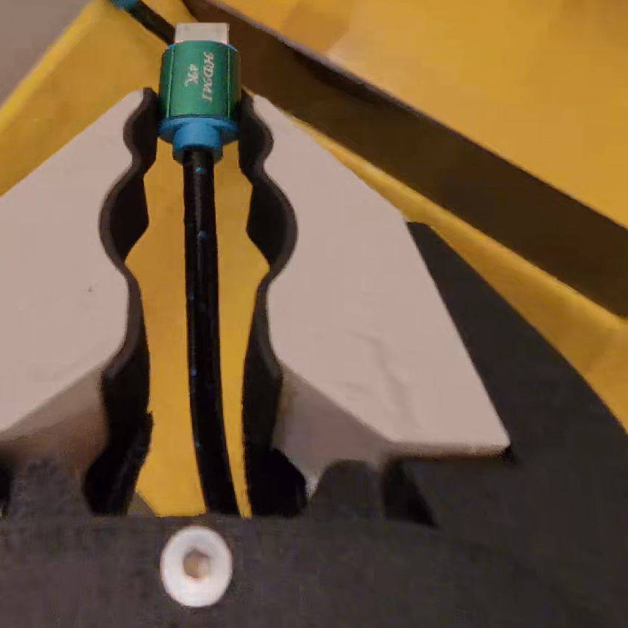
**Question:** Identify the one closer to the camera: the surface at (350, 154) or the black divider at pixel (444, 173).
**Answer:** Looks like the black divider at pixel (444, 173).

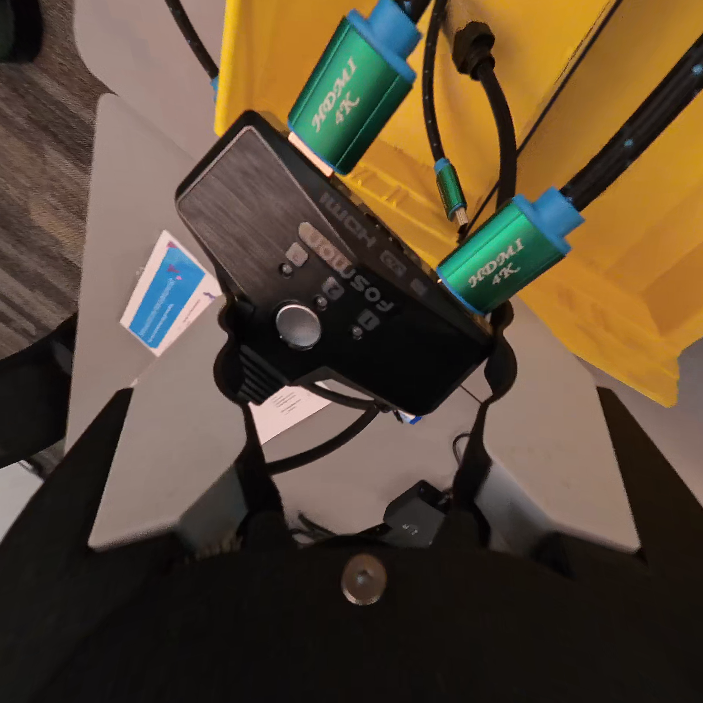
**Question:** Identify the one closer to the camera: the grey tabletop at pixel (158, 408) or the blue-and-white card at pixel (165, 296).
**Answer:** Looks like the grey tabletop.

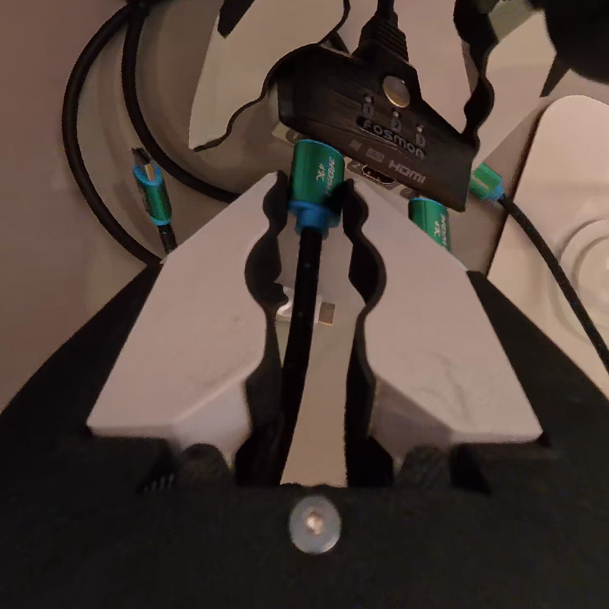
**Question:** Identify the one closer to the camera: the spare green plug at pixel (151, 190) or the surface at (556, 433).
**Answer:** Looks like the surface at (556, 433).

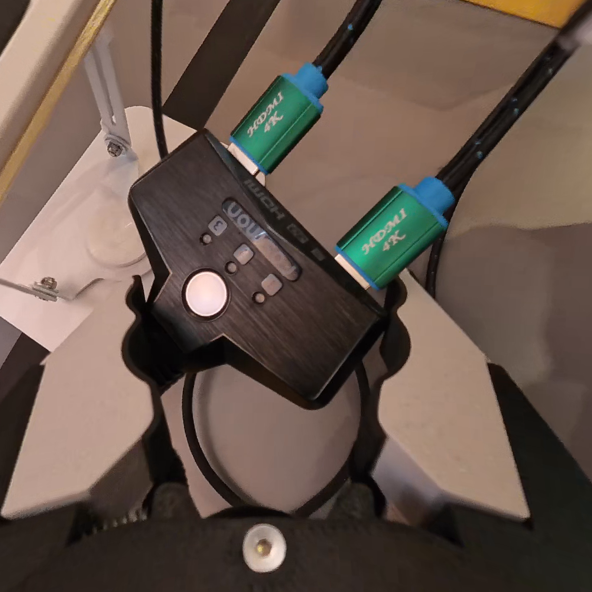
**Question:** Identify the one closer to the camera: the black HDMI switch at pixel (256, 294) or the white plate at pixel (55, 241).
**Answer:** Looks like the black HDMI switch.

